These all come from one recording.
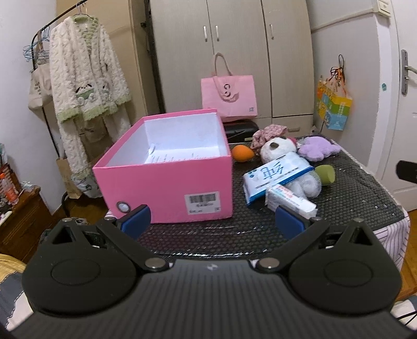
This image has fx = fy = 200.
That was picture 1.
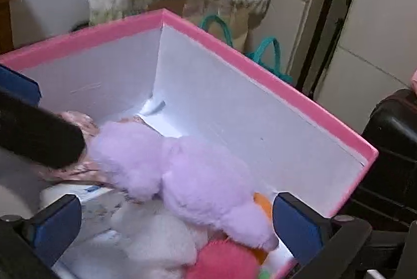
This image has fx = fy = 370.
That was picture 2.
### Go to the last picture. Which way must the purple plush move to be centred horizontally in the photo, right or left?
right

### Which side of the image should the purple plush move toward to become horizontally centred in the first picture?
left

